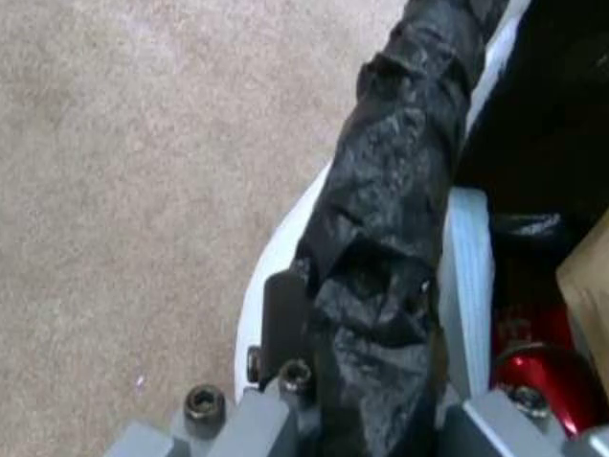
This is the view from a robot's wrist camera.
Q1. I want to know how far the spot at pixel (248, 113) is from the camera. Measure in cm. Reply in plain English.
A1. 60.0 centimeters from the camera.

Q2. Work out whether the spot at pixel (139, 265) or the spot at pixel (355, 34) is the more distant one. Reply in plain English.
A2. Looks like the spot at pixel (355, 34).

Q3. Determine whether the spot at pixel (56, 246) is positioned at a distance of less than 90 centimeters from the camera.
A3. yes

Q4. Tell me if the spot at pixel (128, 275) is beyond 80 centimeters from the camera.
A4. no

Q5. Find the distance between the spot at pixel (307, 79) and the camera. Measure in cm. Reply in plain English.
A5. Depth: 66.9 centimeters.

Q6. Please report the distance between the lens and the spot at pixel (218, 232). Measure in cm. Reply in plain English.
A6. I'd say 51.5 centimeters.

